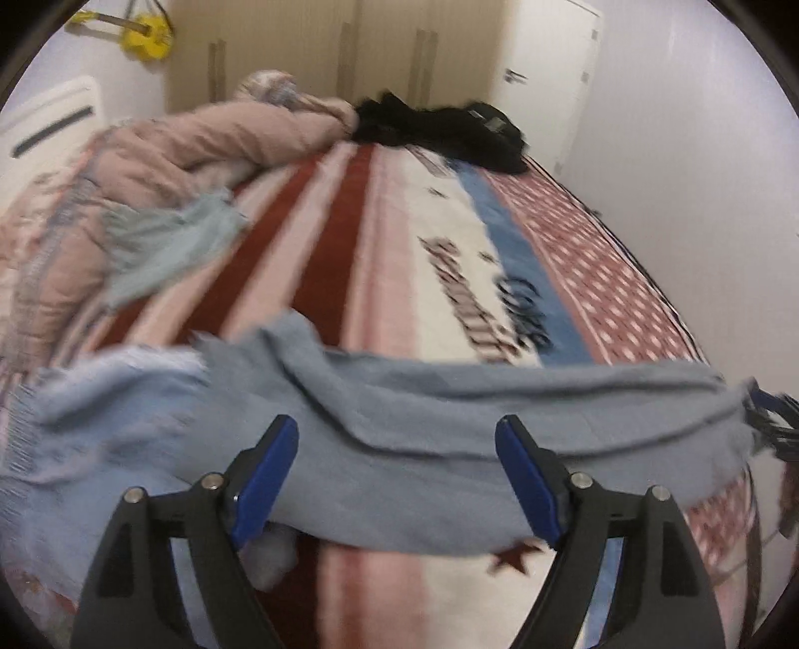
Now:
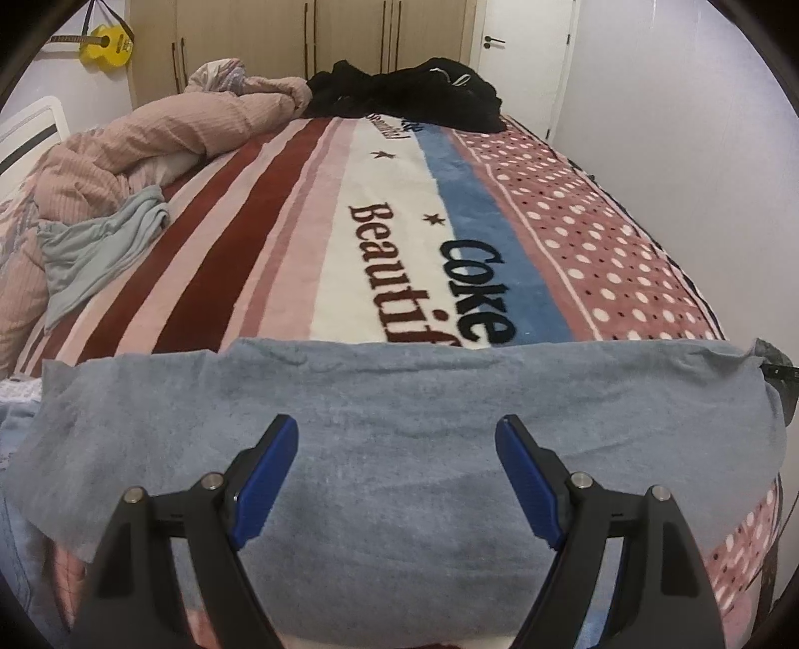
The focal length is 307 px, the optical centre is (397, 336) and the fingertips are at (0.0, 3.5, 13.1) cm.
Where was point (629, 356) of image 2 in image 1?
[626, 371]
